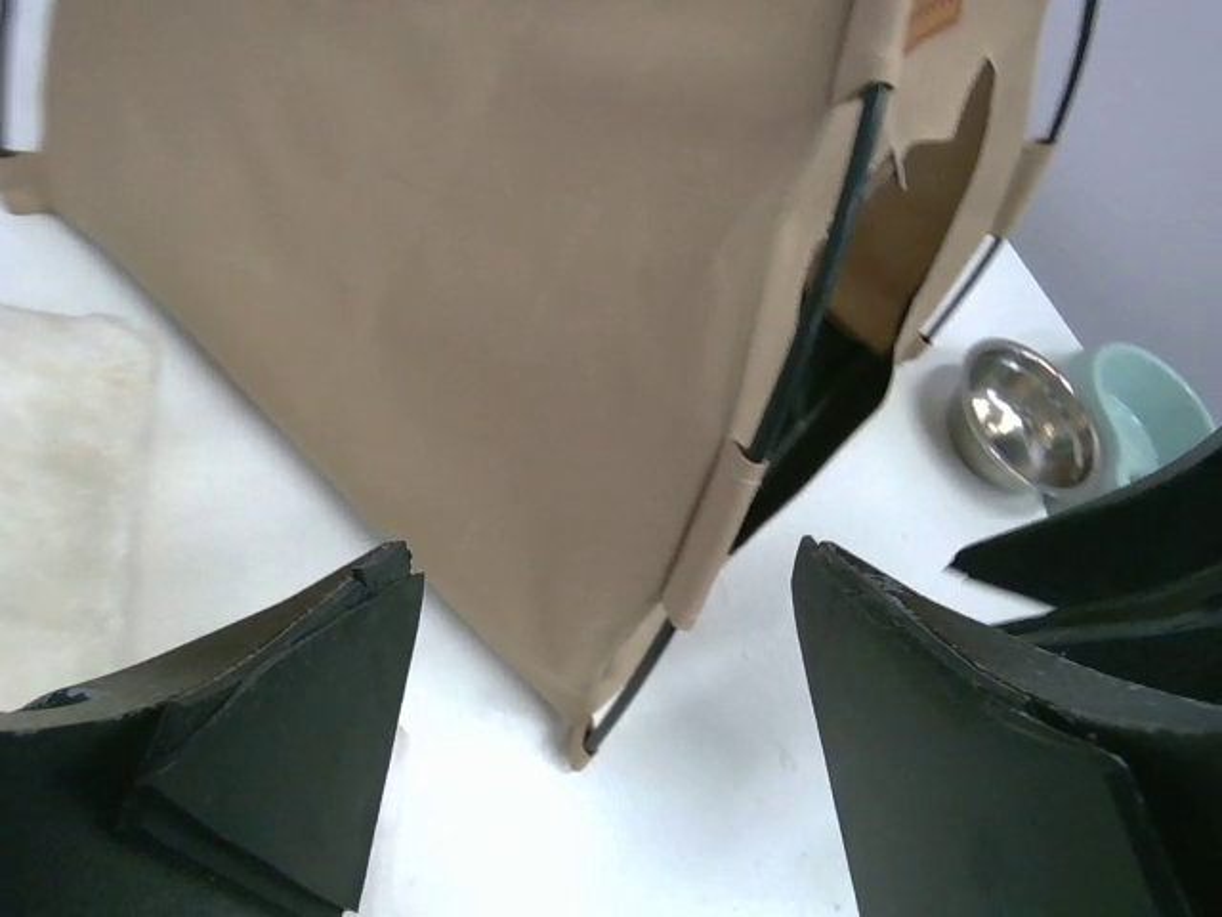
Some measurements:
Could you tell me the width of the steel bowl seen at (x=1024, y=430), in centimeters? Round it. 12 centimeters.
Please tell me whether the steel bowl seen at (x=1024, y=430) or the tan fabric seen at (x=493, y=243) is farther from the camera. The steel bowl.
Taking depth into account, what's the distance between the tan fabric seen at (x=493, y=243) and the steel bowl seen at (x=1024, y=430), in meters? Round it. 0.50 meters.
